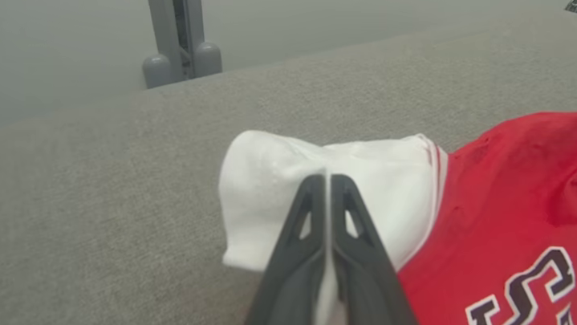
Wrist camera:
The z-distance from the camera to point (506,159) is 8.9 inches.
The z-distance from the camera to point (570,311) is 6.9 inches.
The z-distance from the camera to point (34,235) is 8.5 inches.
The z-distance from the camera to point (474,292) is 7.3 inches.
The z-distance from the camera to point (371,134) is 10.6 inches.
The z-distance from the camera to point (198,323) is 7.0 inches.
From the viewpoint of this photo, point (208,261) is 7.9 inches away.
